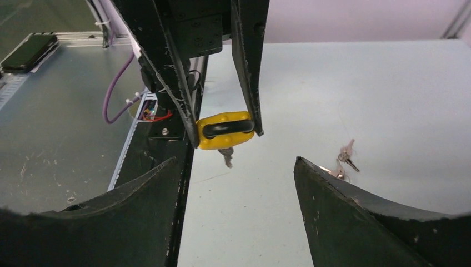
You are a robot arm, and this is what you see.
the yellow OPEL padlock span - 4 cm
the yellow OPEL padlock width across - 3 cm
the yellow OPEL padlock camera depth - 18 cm
